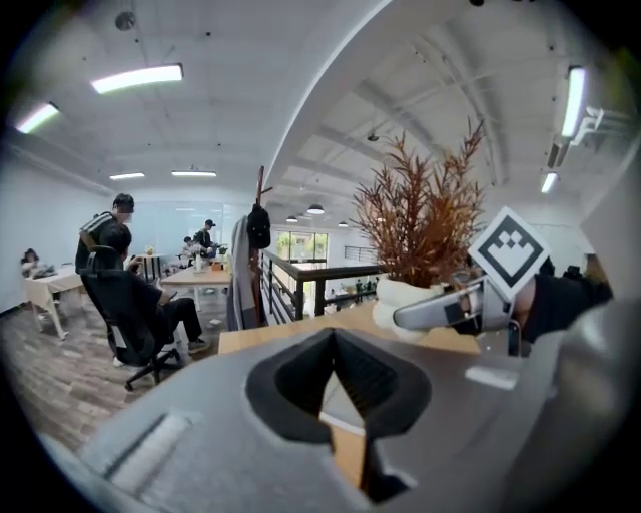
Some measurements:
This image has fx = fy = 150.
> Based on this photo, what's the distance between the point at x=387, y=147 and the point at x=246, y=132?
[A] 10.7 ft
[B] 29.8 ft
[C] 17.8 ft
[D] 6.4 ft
[A] 10.7 ft
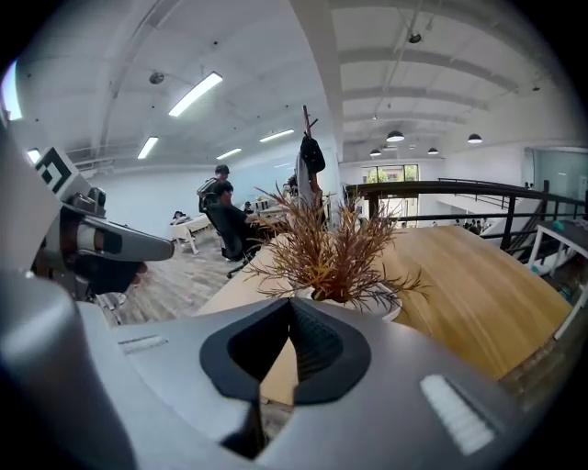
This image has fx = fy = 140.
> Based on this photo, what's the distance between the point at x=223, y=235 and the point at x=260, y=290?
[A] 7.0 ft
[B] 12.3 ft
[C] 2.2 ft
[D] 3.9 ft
[D] 3.9 ft
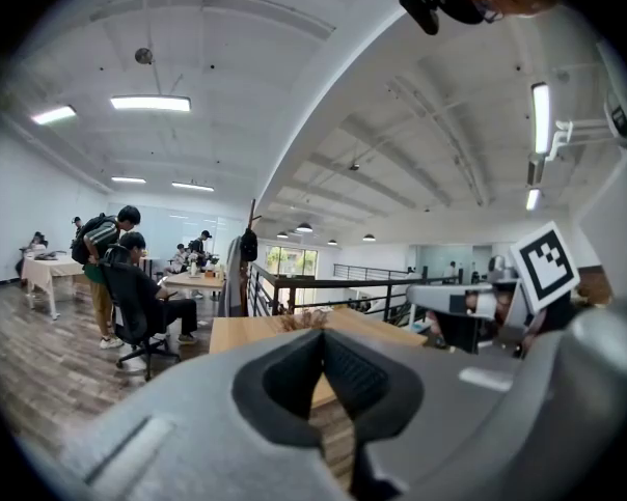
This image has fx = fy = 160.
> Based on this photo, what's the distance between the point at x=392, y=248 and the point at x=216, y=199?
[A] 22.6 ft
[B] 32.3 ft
[A] 22.6 ft
